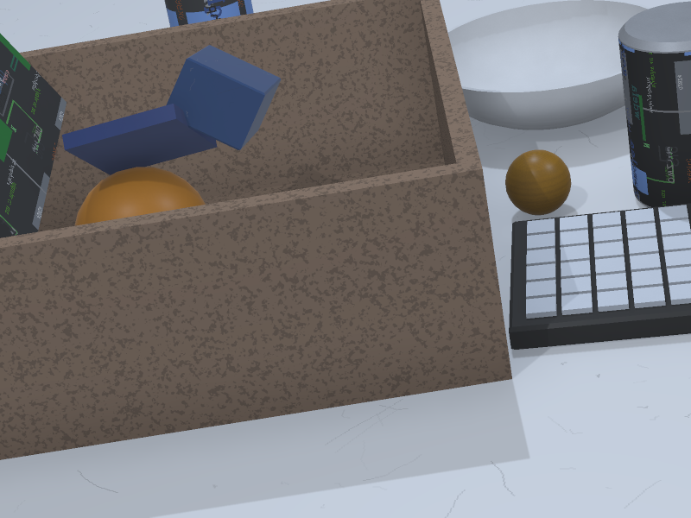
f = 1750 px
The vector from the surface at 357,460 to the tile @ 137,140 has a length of 240 mm.
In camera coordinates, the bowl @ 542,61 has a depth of 1263 mm.
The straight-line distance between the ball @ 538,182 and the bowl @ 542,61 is 243 mm.
